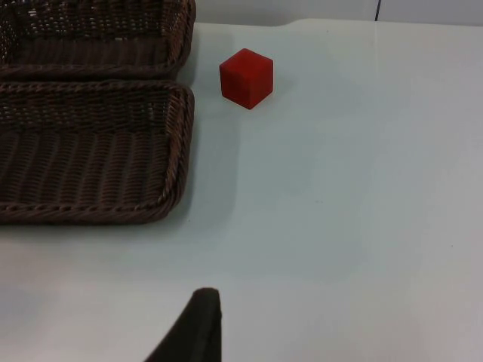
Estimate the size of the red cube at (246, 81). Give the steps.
Actual size ≈ 7.4 cm
Endpoints: (246, 49), (246, 107)
Apparent size = 107 − 49 = 58 px
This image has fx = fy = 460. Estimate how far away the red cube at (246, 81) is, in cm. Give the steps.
Distance from the camera = focal length × actual size / apparent size = 460 × 7.4 / 58 = 58.7 cm
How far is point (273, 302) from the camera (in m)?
0.419
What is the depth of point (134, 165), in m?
0.519
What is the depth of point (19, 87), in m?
0.537
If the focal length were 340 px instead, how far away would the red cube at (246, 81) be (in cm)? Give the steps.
Distance from the camera = focal length × actual size / apparent size = 340 × 7.4 / 58 = 43.4 cm
